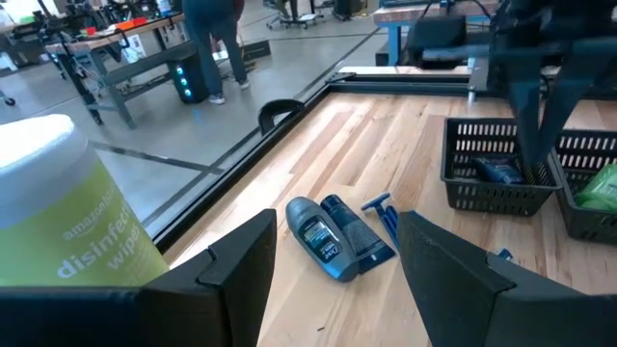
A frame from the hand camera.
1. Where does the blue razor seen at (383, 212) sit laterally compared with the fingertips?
right by 7.7 centimetres
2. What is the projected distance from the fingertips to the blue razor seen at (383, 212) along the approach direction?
24.5 centimetres
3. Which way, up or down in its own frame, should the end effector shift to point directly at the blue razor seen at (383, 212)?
down
